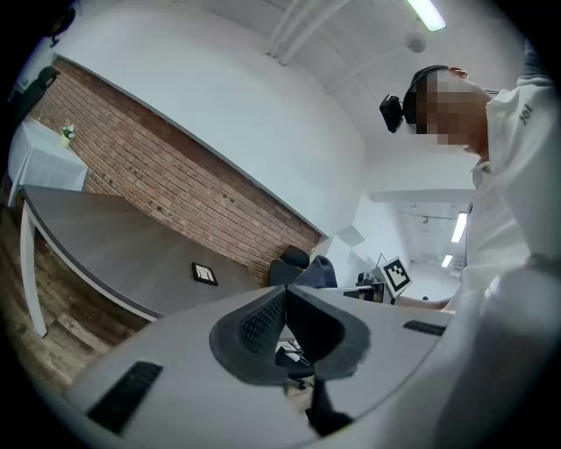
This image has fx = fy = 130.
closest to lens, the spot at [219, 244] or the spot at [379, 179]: spot at [219, 244]
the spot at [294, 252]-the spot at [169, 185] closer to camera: spot at [169, 185]
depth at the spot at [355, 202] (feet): 4.6
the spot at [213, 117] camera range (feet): 2.6
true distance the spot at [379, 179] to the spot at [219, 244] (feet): 6.3
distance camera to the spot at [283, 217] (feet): 4.3
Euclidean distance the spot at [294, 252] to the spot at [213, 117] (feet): 4.5
